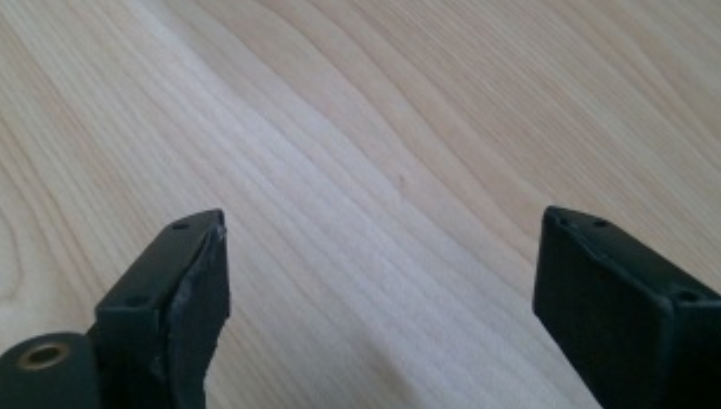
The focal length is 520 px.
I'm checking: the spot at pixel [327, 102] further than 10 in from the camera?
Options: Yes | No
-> No
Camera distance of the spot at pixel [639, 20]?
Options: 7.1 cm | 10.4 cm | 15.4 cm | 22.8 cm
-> 22.8 cm
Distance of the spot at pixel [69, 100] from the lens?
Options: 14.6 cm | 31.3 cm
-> 14.6 cm
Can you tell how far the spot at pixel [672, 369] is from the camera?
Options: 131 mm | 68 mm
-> 68 mm
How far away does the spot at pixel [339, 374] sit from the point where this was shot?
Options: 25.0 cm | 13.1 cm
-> 13.1 cm
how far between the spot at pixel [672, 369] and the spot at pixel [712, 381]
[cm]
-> 0.5 cm
